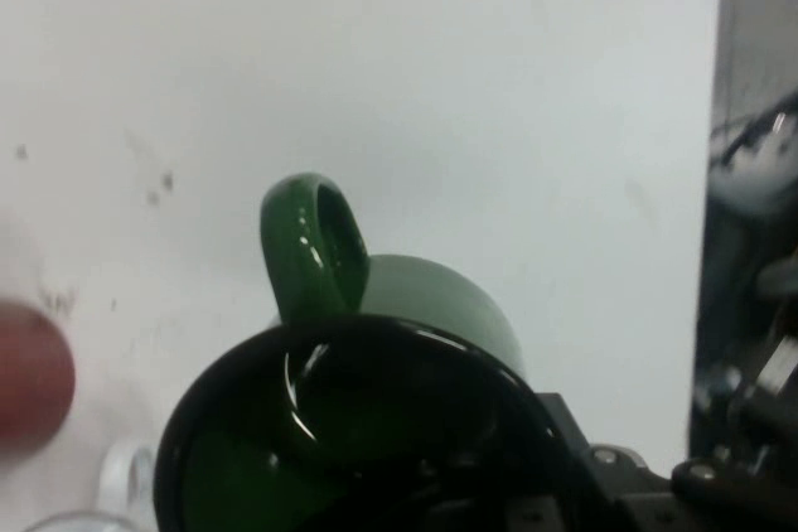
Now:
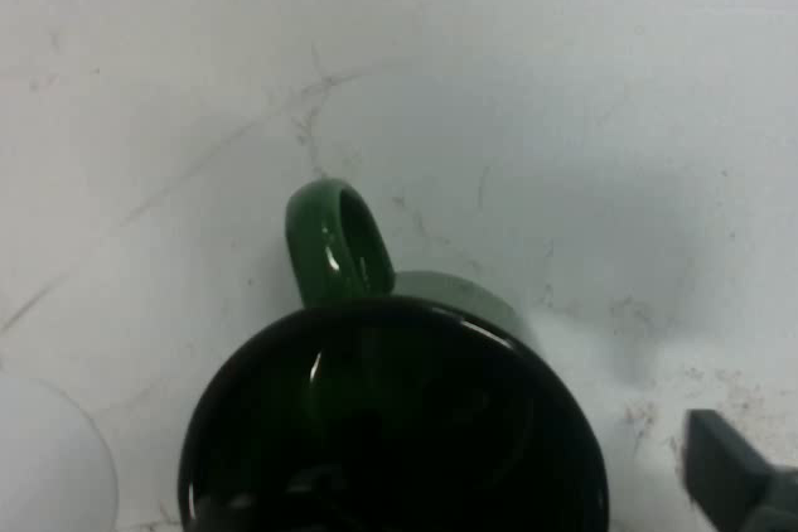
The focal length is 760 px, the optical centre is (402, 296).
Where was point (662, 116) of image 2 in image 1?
[584, 348]
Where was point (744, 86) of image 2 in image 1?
[628, 335]
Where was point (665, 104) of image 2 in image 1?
[585, 341]
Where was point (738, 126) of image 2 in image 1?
[626, 357]
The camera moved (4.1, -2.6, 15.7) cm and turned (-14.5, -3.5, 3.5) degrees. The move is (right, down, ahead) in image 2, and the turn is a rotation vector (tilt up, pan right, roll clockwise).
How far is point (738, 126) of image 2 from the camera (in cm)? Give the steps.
Match in image 1: (626, 357)
Lens distortion: small
With the camera's turn undone = (626, 357) rotated by (14.5, 3.5, -3.5) degrees = (679, 147)
Disparity in x = 679 - 738 = -59 px
Pixels from centre = 679 - 402 = 277 px
Depth = (focal length * move right - pixels from centre * move ahead) / disparity = (760 * 4.1 - 277 * 15.7) / (-59) = (3116 - 4348.9) / (-59) = -1232.9 / (-59) = 20.9 cm
